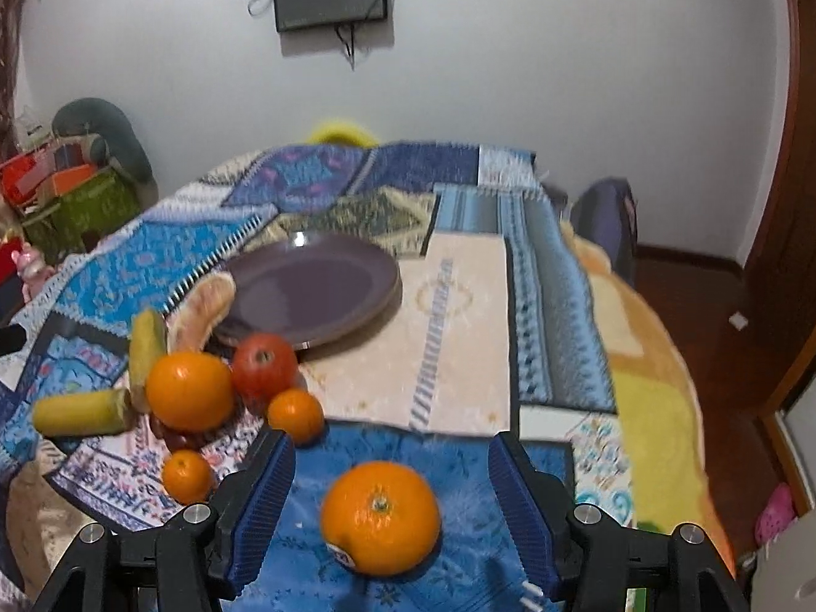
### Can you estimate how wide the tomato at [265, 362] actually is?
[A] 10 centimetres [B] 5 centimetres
B

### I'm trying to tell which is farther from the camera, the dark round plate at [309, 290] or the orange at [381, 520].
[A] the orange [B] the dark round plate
B

